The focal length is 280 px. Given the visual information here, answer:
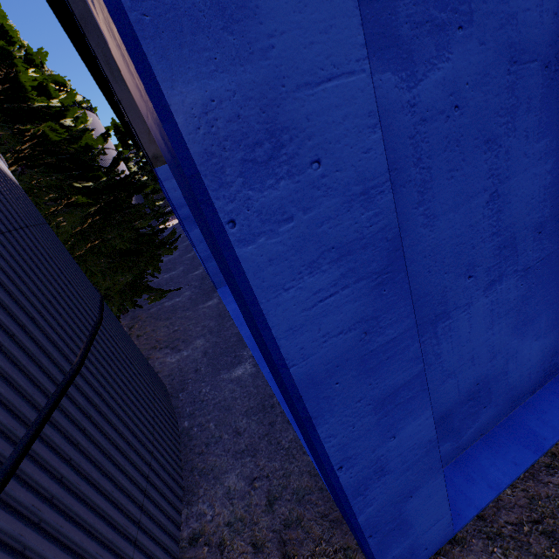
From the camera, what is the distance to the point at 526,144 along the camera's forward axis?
2.51m

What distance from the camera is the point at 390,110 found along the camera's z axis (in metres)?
1.92

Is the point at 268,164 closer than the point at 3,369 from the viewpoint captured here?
Yes

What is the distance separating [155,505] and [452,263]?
477 centimetres

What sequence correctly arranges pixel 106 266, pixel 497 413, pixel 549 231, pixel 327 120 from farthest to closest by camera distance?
pixel 106 266
pixel 497 413
pixel 549 231
pixel 327 120

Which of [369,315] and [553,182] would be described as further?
[553,182]

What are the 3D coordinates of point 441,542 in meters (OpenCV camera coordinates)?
(1.74, 2.82, 3.00)

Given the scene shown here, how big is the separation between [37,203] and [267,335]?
1173 cm

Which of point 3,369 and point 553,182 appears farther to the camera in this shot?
point 553,182

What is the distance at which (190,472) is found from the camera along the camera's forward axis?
15.9 ft

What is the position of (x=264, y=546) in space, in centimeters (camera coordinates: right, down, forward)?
(-20, 342, 358)

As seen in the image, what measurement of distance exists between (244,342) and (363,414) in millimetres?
6055

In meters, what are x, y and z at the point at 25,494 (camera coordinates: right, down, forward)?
(-2.12, 1.80, 2.34)

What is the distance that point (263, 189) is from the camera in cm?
124

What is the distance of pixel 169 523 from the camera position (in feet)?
12.9

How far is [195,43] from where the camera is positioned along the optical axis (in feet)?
3.29

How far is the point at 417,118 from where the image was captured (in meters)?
2.01

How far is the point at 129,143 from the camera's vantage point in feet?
148

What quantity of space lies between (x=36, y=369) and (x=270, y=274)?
3128mm

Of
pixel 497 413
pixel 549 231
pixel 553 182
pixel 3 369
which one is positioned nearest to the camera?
pixel 3 369

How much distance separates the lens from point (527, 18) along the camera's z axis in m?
2.13

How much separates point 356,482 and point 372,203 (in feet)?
6.71

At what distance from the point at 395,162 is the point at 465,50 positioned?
3.03 feet
